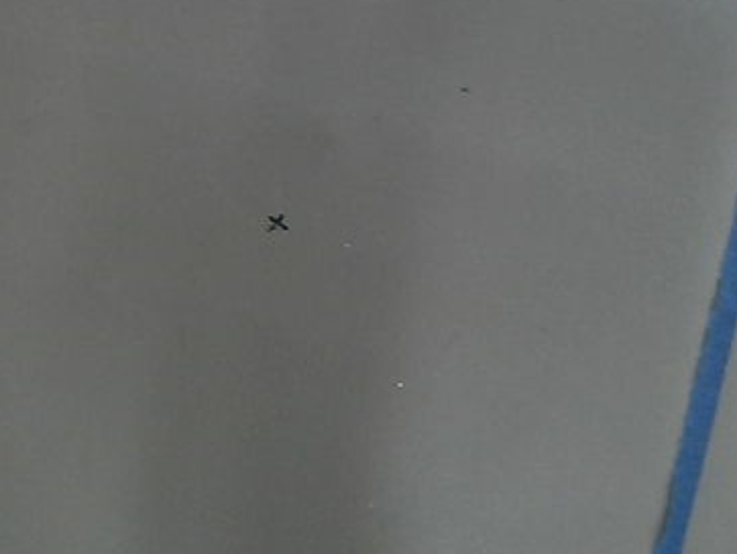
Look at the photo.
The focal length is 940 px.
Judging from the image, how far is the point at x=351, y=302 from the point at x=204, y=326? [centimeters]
Roughly 5.6 centimeters
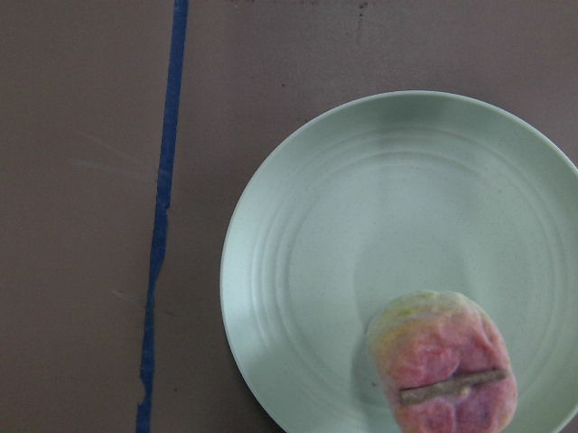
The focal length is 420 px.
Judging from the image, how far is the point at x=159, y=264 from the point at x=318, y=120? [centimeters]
Roughly 14.6 centimeters
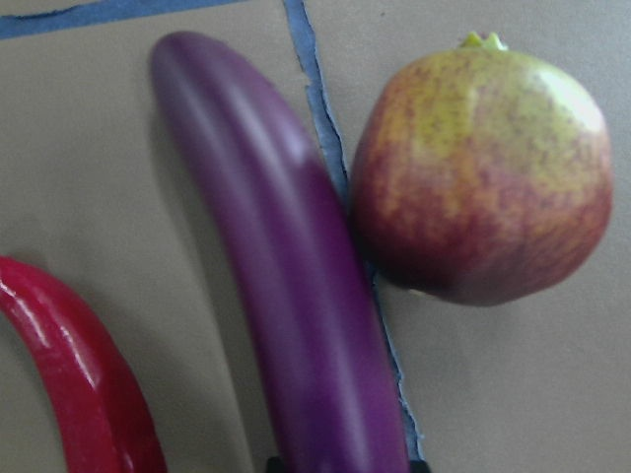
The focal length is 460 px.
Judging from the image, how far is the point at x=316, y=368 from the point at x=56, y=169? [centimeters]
Roughly 12.0 centimeters
